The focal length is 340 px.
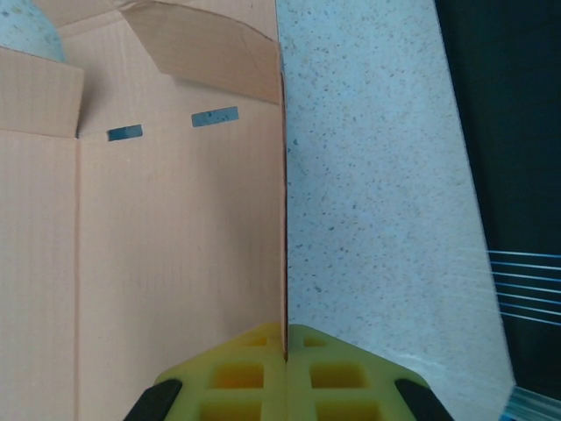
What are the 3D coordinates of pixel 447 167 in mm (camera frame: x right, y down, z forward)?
(186, -52, 384)

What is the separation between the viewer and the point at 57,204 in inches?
6.06

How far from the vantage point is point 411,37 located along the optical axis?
0.334 metres

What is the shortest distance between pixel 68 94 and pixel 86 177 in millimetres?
37

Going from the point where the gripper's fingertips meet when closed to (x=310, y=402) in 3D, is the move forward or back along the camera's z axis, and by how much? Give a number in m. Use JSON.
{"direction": "back", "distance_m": 0.036}

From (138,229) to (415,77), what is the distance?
0.998 ft

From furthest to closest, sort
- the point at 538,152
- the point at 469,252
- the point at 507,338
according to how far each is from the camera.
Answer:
1. the point at 507,338
2. the point at 469,252
3. the point at 538,152

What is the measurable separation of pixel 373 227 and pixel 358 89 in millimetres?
117

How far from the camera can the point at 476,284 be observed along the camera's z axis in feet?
1.445

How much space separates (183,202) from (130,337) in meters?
0.070

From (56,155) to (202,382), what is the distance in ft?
0.457

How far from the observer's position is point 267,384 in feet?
0.204

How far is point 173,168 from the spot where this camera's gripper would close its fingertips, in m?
0.103

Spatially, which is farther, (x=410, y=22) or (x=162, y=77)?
(x=410, y=22)

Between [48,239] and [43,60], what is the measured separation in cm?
7.5

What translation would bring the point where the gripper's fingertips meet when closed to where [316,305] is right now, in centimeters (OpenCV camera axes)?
(2.5, 3.4, 16.4)

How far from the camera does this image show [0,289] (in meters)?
0.139

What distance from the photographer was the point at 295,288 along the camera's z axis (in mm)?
243

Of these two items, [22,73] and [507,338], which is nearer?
[22,73]

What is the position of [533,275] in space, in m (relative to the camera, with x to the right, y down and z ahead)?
(0.337, 0.083, 0.454)

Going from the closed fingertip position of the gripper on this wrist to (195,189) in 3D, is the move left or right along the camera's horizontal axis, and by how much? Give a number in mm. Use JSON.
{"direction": "left", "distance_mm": 42}

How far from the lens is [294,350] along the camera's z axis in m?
0.075

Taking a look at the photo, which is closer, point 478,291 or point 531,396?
point 478,291

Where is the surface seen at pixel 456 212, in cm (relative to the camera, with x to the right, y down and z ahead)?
(20.4, -0.2, 40.0)

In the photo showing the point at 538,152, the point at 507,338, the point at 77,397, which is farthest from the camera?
the point at 507,338

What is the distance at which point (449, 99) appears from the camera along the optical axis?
0.385 m

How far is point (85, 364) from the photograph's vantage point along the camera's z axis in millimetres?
159
